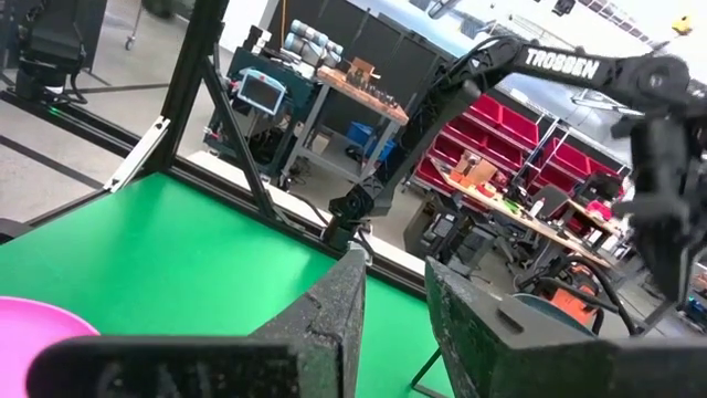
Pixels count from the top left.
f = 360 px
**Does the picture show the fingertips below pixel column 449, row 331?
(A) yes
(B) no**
(B)

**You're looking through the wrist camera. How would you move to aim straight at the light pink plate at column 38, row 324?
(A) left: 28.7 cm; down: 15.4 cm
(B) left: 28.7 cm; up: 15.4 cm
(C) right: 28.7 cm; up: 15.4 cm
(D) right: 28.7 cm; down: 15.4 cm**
(A)

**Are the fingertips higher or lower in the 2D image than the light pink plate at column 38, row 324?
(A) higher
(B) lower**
(A)

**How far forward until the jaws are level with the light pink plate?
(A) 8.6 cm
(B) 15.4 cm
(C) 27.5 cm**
(B)

